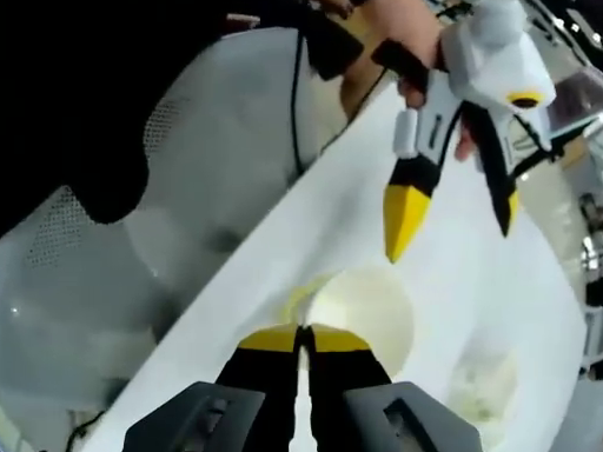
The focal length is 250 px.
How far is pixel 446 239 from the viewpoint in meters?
0.326

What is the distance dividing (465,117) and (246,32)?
0.207 metres

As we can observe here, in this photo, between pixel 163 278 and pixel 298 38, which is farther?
pixel 163 278

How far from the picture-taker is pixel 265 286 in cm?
24.8

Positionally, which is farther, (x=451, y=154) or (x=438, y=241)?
(x=451, y=154)

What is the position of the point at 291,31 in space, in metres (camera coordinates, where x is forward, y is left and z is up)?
(0.177, 0.009, 0.177)

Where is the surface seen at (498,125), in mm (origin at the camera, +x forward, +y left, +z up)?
(159, -178, 88)

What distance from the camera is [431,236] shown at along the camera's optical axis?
32.0cm

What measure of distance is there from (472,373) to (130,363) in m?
0.413

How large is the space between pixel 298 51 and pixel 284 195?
0.574ft

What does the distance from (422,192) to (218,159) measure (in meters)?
0.174

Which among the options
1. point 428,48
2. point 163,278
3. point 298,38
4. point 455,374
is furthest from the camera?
point 455,374

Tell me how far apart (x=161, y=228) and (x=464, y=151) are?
0.999ft

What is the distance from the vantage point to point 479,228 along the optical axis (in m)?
0.354

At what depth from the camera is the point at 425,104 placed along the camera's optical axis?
135 mm

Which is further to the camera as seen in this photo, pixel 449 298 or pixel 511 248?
pixel 511 248

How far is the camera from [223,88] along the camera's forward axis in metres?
0.173

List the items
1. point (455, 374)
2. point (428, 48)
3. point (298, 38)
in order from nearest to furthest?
point (428, 48)
point (298, 38)
point (455, 374)

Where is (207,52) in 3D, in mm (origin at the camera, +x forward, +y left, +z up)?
(144, 70, 129)

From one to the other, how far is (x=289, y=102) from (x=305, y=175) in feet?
0.321

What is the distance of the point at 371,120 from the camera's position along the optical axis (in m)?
0.368

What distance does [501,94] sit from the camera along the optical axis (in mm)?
118

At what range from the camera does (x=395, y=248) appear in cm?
15.1
